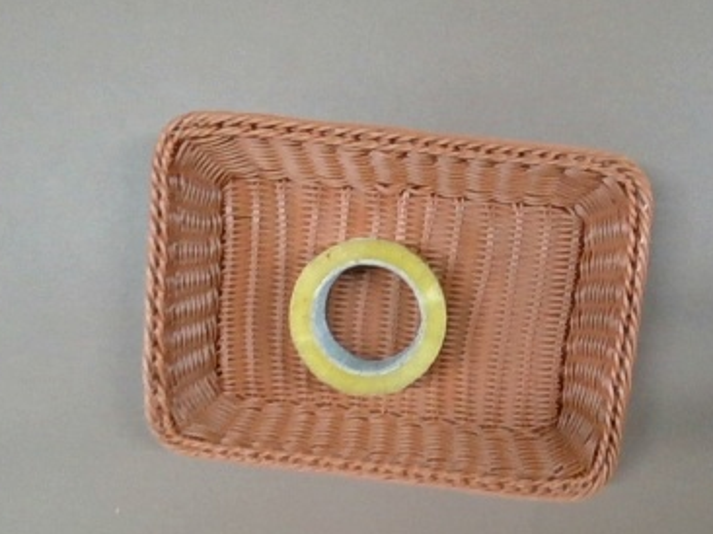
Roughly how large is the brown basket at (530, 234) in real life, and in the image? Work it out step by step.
Physical span ≈ 34.2 cm
Edges: (149, 279), (635, 331)
Span in the image = √((635 - 149)² + (331 - 279)²) = 489 px
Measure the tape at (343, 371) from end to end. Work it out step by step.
Physical span ≈ 11.3 cm
Edges: (368, 238), (368, 394)
Span in the image = 394 - 238 = 156 px
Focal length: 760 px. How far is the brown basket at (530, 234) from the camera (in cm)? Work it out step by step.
Distance from the camera = focal length × physical span / span in the image = 760 × 34.2 / 489 = 53.2 cm
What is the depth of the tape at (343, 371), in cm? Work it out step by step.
Distance from the camera = focal length × physical span / span in the image = 760 × 11.3 / 156 = 55.1 cm
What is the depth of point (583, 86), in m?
0.555
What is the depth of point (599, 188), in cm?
52.5
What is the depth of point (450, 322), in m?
0.585
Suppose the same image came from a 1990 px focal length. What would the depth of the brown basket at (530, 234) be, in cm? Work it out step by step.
Distance from the camera = focal length × physical span / span in the image = 1990 × 34.2 / 489 = 139.2 cm
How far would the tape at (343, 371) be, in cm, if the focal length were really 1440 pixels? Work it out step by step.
Distance from the camera = focal length × physical span / span in the image = 1440 × 11.3 / 156 = 104.3 cm
